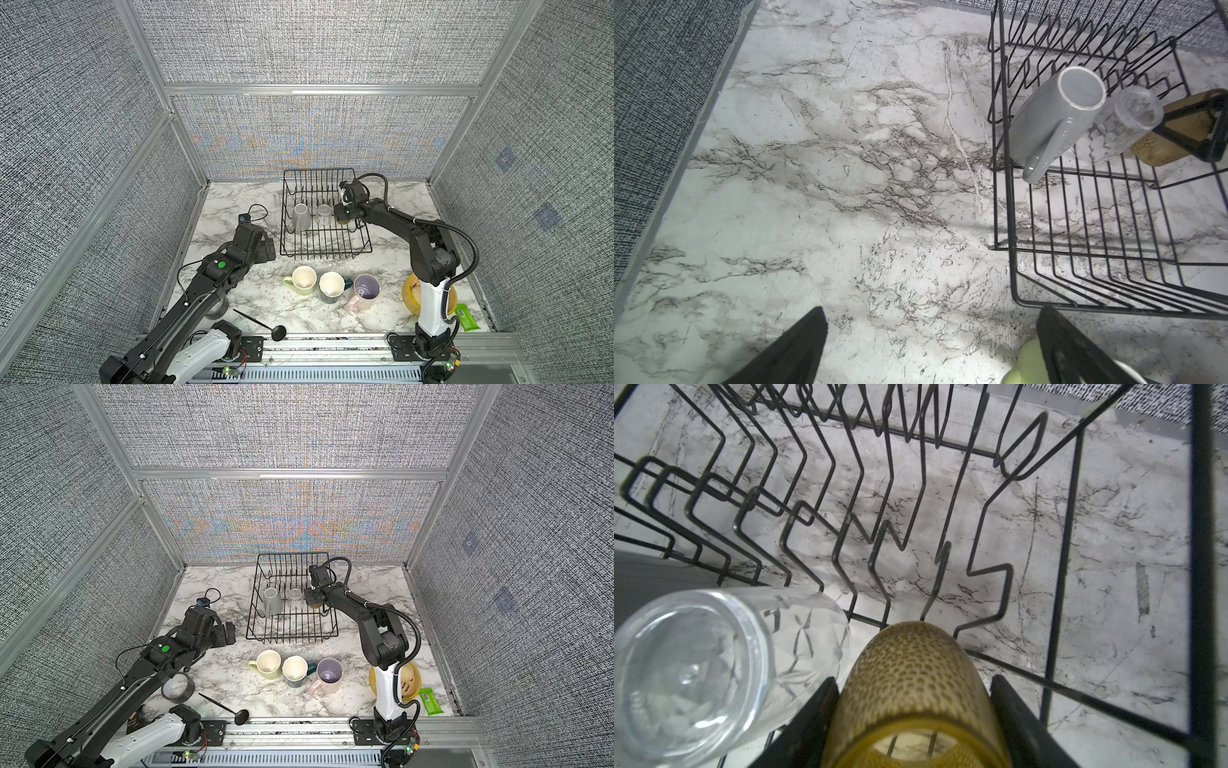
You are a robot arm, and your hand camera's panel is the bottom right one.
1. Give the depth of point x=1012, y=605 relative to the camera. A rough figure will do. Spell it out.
eighteen centimetres
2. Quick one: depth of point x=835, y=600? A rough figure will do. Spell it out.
eighteen centimetres
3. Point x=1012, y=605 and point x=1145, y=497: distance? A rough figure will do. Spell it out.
sixteen centimetres
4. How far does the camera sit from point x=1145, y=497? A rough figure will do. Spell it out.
twenty centimetres
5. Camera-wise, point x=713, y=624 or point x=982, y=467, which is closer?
point x=713, y=624
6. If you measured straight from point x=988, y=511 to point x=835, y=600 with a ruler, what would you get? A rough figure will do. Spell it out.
fifteen centimetres
